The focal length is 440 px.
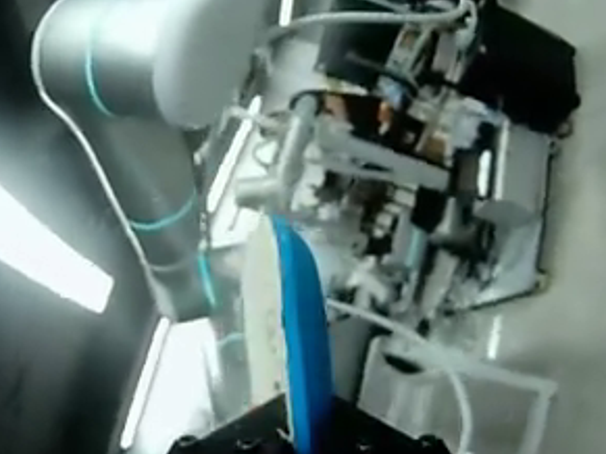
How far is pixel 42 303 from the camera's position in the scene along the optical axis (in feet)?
12.81

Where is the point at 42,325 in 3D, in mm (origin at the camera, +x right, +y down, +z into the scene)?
(-2752, 1016, 3987)

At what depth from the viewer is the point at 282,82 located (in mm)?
6627

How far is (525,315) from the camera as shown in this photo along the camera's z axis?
1670 millimetres

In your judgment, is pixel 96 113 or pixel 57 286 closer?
pixel 96 113

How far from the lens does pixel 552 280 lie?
5.089 feet

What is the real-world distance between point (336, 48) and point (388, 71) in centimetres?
28.8

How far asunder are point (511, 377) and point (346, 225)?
2912 mm

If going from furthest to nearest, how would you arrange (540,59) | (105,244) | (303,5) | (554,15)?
(303,5)
(105,244)
(554,15)
(540,59)

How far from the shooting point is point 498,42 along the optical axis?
5.772 feet

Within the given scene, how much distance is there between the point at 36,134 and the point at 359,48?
8.023 feet

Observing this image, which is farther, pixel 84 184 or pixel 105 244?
pixel 105 244

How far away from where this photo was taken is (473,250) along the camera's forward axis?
7.168ft

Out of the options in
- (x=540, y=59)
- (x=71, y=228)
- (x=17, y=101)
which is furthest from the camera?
(x=71, y=228)

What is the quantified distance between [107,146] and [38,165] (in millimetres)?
3297

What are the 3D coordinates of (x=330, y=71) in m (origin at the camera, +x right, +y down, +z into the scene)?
(0.144, -0.835, 2.268)

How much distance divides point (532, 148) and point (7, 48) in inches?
122.54

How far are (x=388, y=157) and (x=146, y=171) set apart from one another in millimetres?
1810

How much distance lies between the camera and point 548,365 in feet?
4.52

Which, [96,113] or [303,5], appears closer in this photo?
[96,113]

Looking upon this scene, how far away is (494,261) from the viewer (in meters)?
1.98

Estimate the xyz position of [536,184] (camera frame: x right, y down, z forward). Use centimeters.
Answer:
(102.4, -19.6, 174.4)

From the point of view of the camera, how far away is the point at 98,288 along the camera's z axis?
3.30 metres
